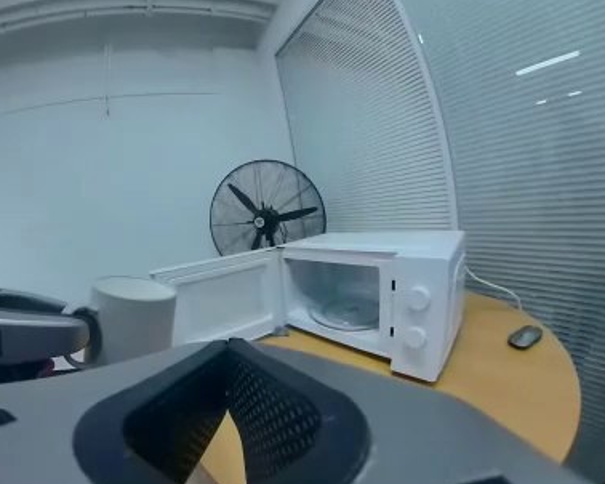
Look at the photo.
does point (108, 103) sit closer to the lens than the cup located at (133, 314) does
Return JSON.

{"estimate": false}

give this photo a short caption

open white microwave on a wooden table

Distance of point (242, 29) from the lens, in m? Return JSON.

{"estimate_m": 1.8}

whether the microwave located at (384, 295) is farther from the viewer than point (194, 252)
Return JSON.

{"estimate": false}

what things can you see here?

a white microwave with its door open, a black fan, a computer mouse, a white cup-like object, a round-edged table, blinds and parts of a gripper.

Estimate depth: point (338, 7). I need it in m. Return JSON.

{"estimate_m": 1.1}

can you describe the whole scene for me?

a white microwave sits with its door open on a wood-coloured table, with a dark computer mouse off to the right and a white cup-like object on the left. behind it there's a black fan against a pale wall, and glass panels with blinds run along the right side. grey and black gripper parts fill the bottom of the view.

